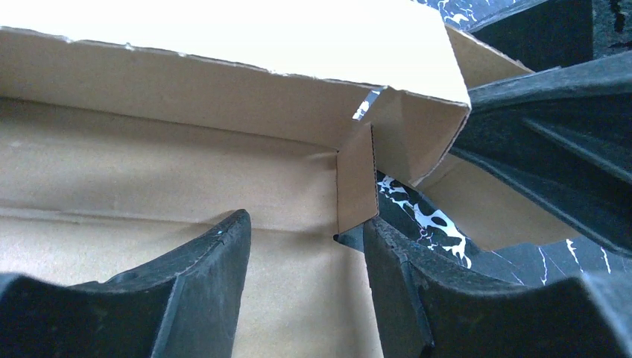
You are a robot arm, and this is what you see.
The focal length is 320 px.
Operator: Moving forward 0.08 m along where it's aimed, does the hand stay short of the box @ 177,122?
Robot: no
Operator: teleop check: sideways distance from claw to the box @ 177,122? No need to be exact.
Robot: left by 0.06 m
